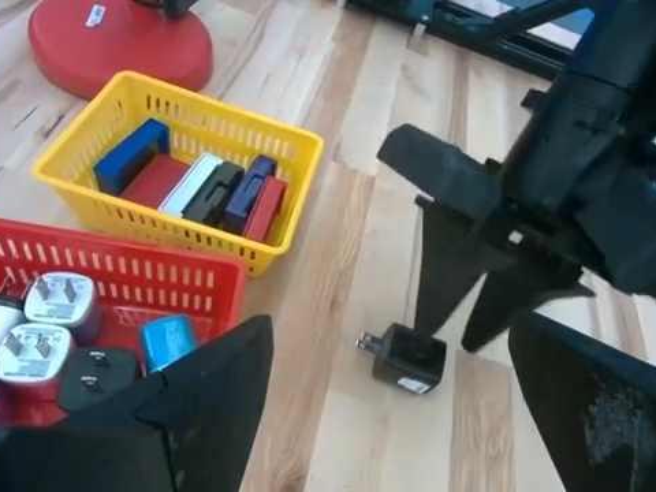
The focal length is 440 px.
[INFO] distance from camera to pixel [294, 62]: 0.48 m
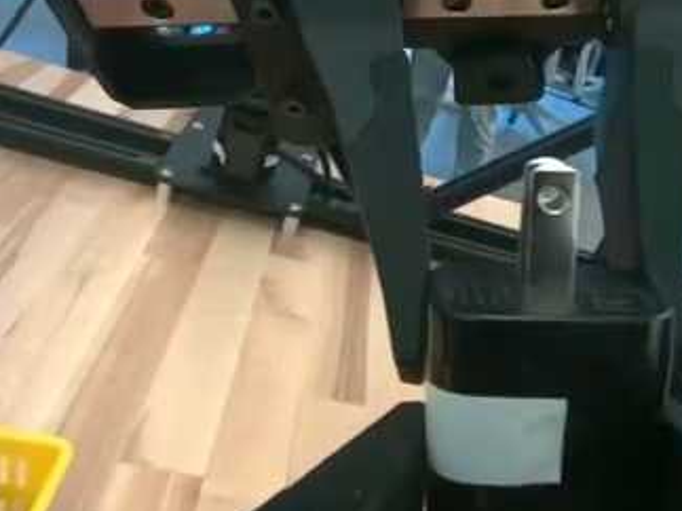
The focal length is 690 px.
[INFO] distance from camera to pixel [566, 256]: 0.08 m
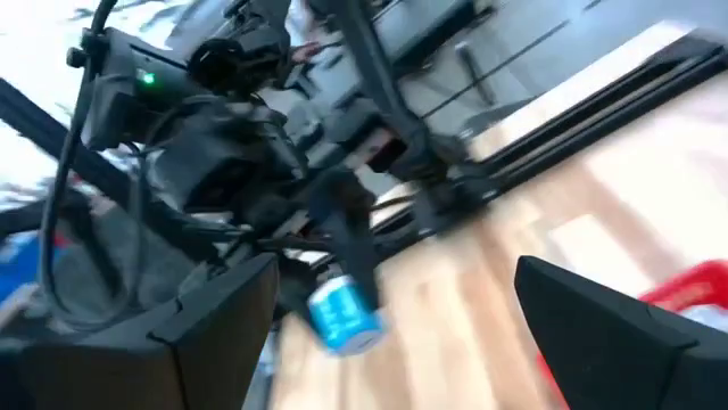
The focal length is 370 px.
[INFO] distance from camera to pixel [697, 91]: 0.45 m
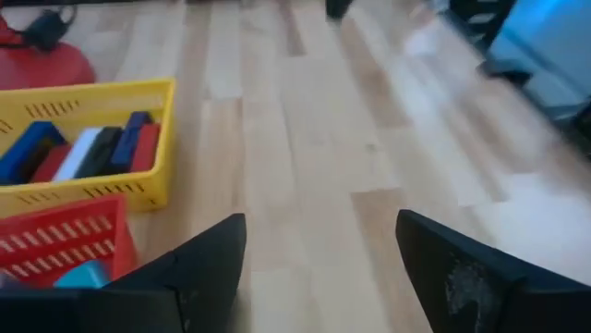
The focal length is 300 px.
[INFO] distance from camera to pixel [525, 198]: 0.26 m
